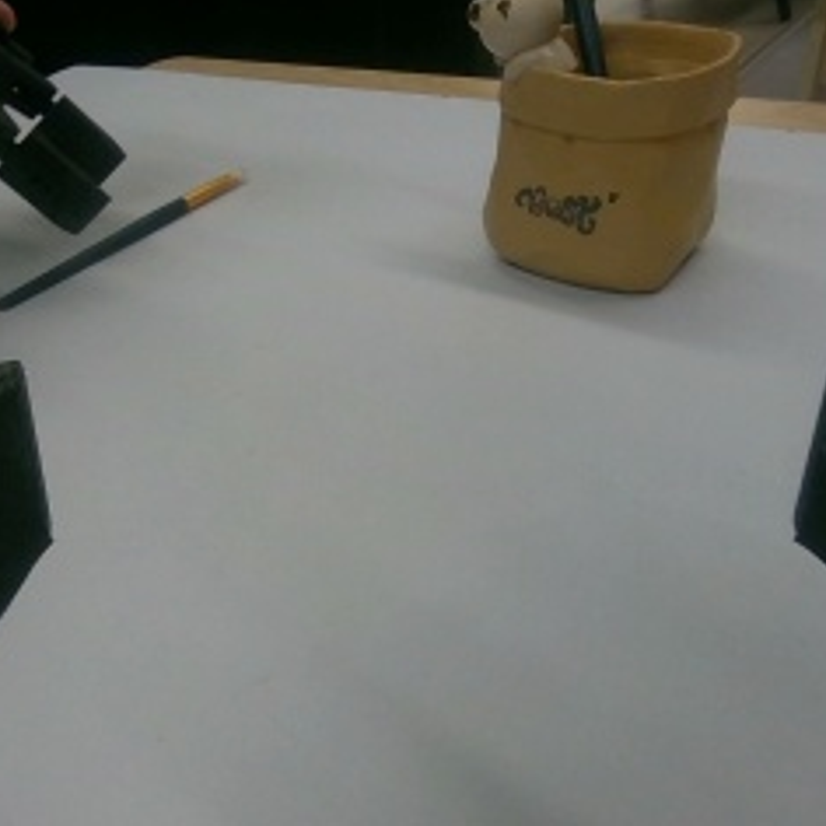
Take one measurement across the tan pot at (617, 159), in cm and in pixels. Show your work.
Actual span ≈ 7.5 cm
Edges: (498, 135), (717, 167)
Span in pixels = sqrt((717 - 498)^2 + (167 - 135)^2) = 221 px
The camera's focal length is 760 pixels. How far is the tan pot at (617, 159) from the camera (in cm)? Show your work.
Depth = focal length * actual span / span in pixels = 760 * 7.5 / 221 = 25.8 cm
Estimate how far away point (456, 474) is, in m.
0.217
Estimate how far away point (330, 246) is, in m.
0.341
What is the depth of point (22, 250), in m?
0.390
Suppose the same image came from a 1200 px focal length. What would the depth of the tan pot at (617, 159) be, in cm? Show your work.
Depth = focal length * actual span / span in pixels = 1200 * 7.5 / 221 = 40.7 cm
